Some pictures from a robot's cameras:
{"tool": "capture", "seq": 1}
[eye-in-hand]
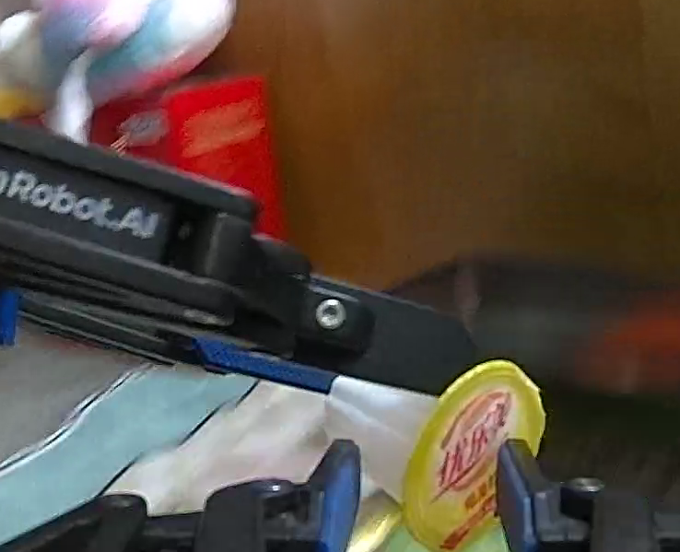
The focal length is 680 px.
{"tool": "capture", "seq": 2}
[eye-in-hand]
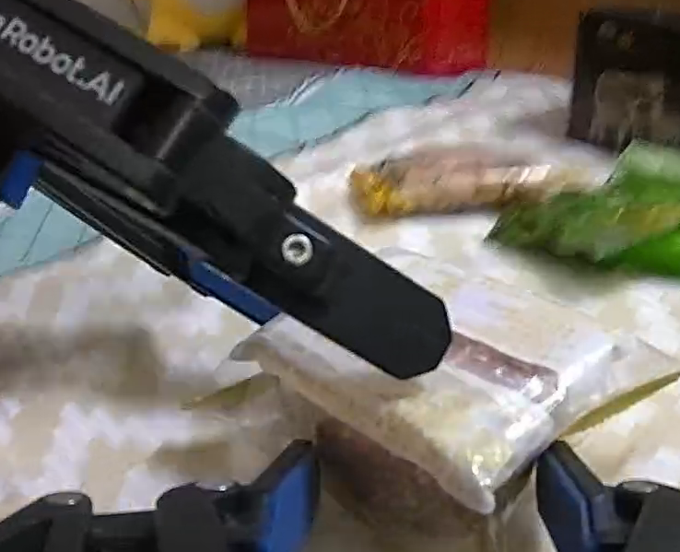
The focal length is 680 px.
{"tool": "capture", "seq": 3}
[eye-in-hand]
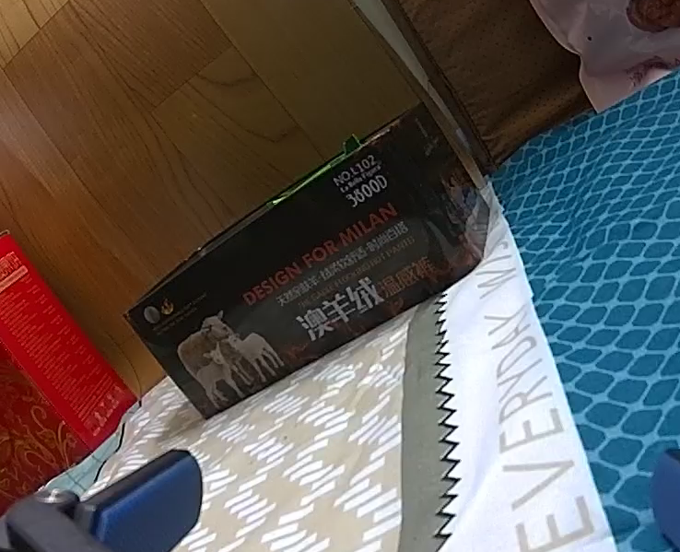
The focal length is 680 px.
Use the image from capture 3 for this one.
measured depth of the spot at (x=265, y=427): 33.3 cm.
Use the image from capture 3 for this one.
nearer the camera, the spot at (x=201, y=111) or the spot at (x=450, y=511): The spot at (x=450, y=511).
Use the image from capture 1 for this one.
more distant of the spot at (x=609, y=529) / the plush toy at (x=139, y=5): The plush toy at (x=139, y=5).
